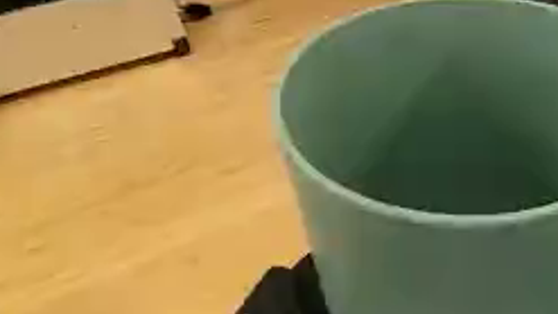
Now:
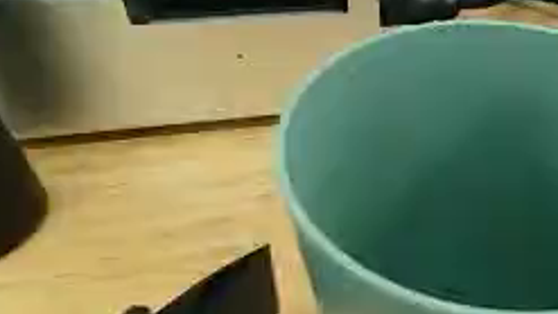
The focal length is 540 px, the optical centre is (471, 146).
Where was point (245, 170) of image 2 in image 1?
[96, 110]
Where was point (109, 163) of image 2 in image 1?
out of view
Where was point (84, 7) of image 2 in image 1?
out of view
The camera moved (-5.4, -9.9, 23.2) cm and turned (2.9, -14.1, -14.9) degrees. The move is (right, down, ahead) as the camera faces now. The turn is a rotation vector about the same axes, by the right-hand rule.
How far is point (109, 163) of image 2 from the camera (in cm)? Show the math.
Match in image 1: out of view, so can't triangulate
Depth ≈ 32.9 cm
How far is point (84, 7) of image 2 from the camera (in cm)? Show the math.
Match in image 1: out of view, so can't triangulate
Depth ≈ 29.1 cm
